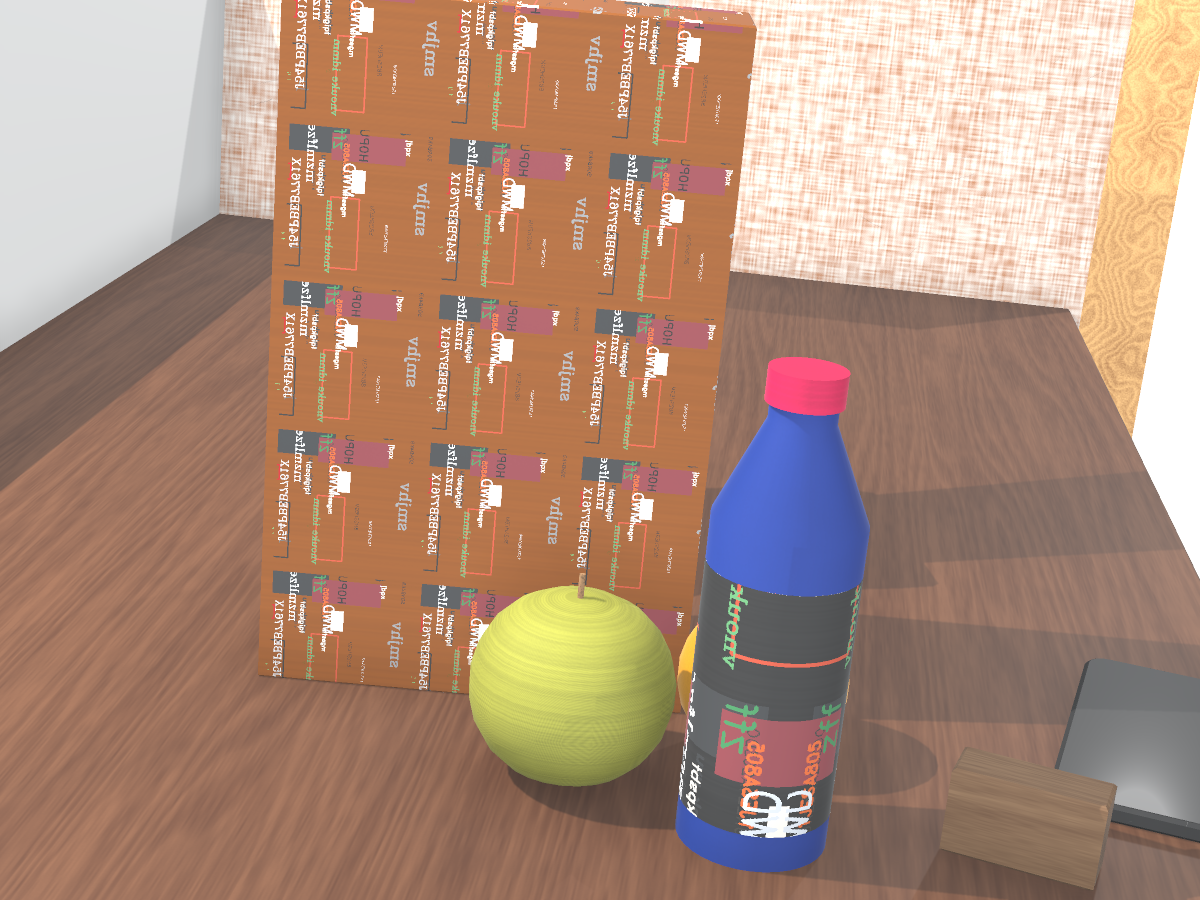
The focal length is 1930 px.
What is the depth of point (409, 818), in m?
0.750
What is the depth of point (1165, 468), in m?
2.328
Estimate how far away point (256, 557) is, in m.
0.986
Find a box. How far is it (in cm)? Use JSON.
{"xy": [491, 319], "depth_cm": 80.2}
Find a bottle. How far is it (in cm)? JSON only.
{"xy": [775, 633], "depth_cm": 70.4}
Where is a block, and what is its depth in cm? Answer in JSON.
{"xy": [1028, 817], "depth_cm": 74.4}
